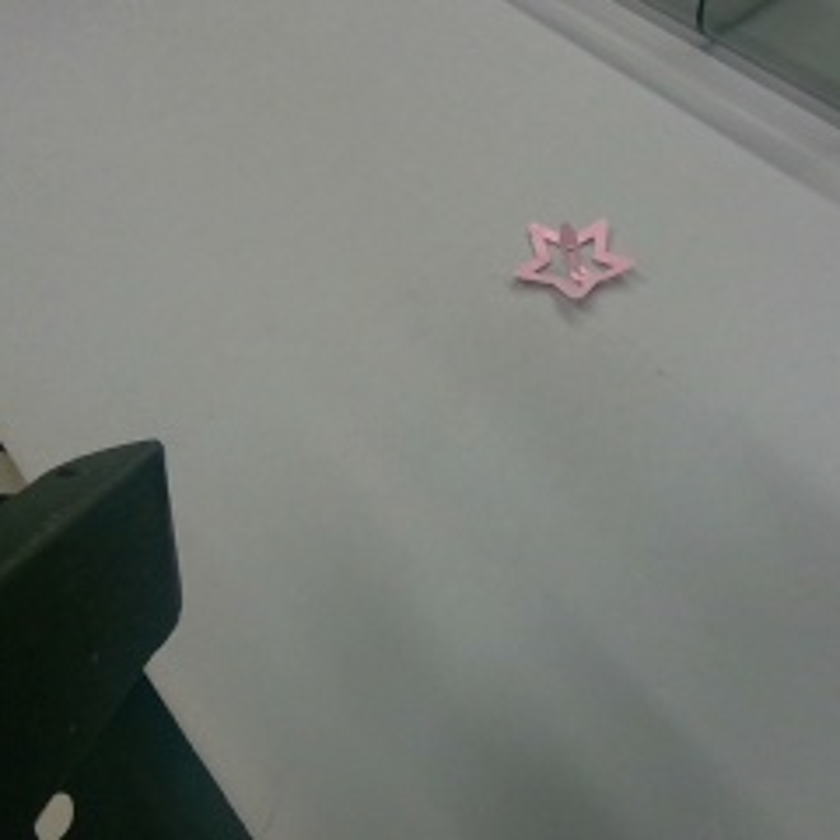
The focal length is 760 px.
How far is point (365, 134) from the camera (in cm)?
22.1
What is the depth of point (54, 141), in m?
0.229
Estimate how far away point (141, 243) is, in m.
0.205
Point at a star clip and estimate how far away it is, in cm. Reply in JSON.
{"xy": [593, 264], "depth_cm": 19.1}
